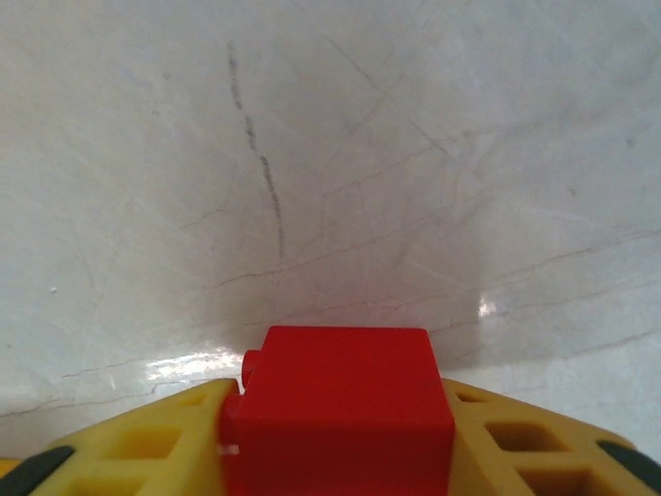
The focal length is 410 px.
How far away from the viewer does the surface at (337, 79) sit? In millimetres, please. 80 millimetres
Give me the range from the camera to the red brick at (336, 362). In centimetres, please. 8.5 centimetres
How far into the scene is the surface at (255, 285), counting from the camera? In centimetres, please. 9.7 centimetres
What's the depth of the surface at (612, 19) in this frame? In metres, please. 0.074 metres
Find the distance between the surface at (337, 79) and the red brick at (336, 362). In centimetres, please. 5.8 centimetres
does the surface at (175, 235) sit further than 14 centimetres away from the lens no
